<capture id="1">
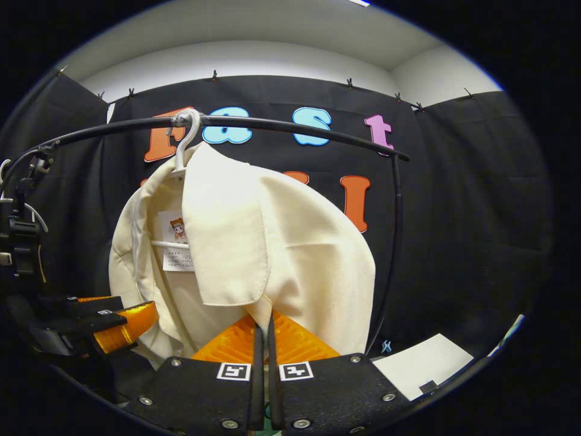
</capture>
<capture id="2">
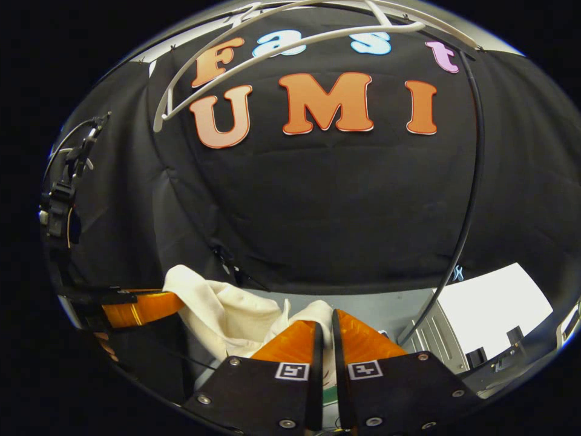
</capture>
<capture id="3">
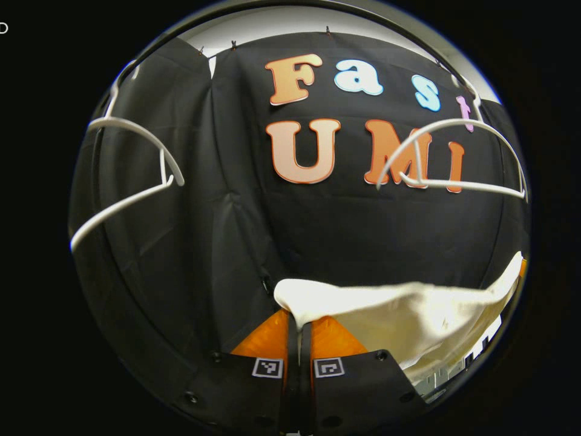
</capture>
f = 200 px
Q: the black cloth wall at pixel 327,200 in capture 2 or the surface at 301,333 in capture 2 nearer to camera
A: The surface at 301,333 in capture 2 is closer.
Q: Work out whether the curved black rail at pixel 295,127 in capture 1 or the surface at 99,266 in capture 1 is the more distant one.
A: The surface at 99,266 in capture 1, by depth.
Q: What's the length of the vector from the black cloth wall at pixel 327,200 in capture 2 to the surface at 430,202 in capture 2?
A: Looks like 56.0 cm.
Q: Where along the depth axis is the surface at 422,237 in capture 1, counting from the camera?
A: It's 103.6 cm away.
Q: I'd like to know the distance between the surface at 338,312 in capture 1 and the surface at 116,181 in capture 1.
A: About 114.7 cm.
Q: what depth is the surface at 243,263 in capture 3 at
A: 97.8 cm from the camera.
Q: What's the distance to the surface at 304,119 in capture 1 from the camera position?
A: 86.5 cm, roughly.
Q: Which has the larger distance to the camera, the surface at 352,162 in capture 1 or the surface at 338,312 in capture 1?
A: The surface at 352,162 in capture 1 is the more distant one.
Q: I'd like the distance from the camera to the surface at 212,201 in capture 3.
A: Somewhere near 84.7 cm.
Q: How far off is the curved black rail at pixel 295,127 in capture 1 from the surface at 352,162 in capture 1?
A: Approximately 73.1 cm.
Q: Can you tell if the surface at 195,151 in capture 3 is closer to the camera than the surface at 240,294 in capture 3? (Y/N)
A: Y
